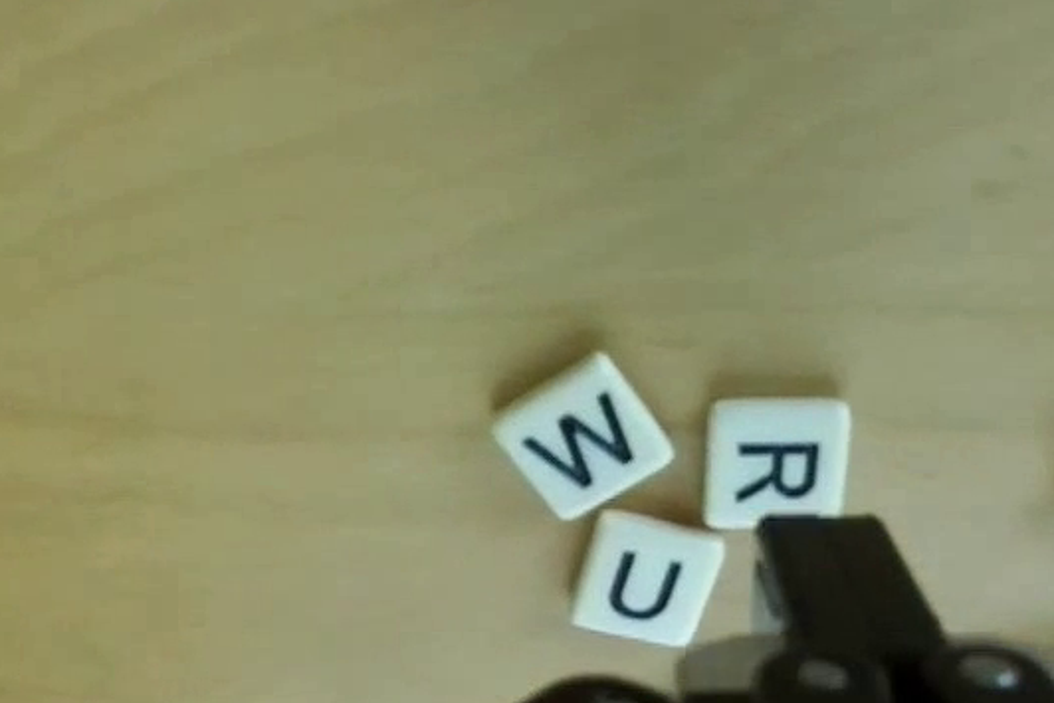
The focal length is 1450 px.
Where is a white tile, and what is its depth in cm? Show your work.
Position in the image: (581, 438)
Edges: (526, 477), (641, 400)
Size in the image = √((641 − 526)² + (477 − 400)²) = 138 px
Actual size ≈ 1.9 cm
Depth = focal length × actual size ÷ size in the image = 1450 × 1.9 ÷ 138 = 20.0 cm
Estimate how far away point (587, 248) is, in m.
0.18
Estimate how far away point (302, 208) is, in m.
0.18
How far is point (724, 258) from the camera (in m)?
0.18
